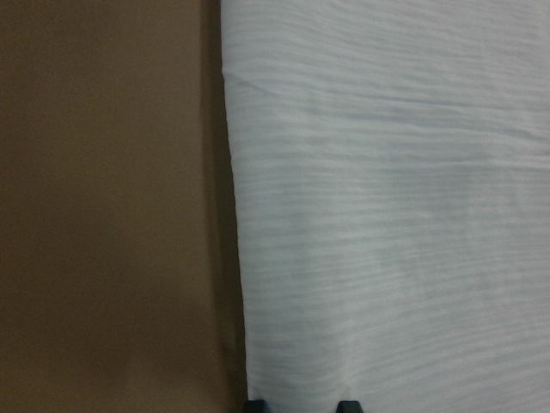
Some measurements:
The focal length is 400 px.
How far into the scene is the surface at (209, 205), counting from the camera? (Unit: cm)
I'd estimate 15.6 cm.

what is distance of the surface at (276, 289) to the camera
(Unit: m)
Looks like 0.150 m.

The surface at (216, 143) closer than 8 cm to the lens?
no

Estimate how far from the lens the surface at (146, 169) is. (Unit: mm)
It's 151 mm away.

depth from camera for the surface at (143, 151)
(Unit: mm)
Maybe 151 mm.

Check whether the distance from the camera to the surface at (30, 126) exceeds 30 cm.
no

